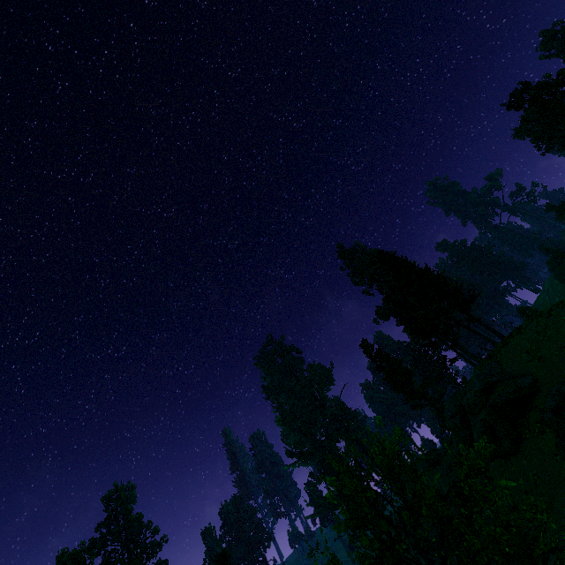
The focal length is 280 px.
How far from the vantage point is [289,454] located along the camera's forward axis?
78.3 metres

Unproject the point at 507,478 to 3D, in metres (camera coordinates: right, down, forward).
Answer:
(17.29, 15.11, 21.73)

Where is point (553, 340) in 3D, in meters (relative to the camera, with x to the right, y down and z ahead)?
(18.68, 3.99, 19.50)

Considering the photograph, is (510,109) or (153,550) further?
(153,550)

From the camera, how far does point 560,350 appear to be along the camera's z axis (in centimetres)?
1870

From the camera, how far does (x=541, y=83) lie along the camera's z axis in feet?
123

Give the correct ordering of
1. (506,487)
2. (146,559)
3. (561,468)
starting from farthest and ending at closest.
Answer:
(146,559), (506,487), (561,468)

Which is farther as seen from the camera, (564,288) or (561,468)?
(564,288)

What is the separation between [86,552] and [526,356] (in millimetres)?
97146

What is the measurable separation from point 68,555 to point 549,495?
8855 centimetres

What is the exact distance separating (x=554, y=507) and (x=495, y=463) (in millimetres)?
6660

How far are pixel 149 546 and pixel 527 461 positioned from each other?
8904cm

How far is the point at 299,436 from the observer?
7225 cm

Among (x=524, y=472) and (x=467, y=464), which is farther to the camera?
(x=524, y=472)

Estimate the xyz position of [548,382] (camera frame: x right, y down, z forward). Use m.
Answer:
(17.52, 6.59, 18.59)

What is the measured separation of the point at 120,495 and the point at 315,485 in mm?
53520

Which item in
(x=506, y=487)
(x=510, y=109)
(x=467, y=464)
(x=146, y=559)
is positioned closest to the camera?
(x=467, y=464)

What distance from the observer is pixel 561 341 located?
18922 mm

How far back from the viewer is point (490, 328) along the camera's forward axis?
1081 inches

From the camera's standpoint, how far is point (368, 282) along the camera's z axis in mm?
61781

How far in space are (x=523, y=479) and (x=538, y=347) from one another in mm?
9281

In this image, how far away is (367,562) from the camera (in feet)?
24.0

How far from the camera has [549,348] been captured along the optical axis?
19.4 meters
